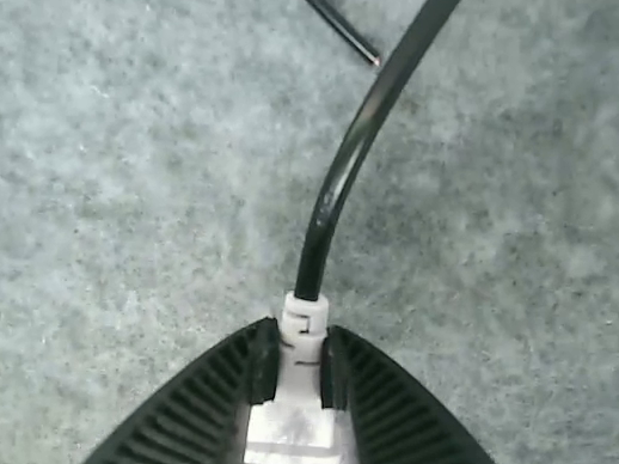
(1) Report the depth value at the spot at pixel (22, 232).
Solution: 14.7 centimeters
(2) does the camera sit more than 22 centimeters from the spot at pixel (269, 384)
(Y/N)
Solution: N
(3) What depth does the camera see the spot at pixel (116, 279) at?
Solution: 14.7 centimeters
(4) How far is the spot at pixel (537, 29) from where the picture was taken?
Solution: 12.8 centimeters
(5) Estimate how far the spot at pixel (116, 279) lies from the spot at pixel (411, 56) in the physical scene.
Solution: 9.4 centimeters
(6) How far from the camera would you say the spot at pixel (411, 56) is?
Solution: 10.9 centimeters
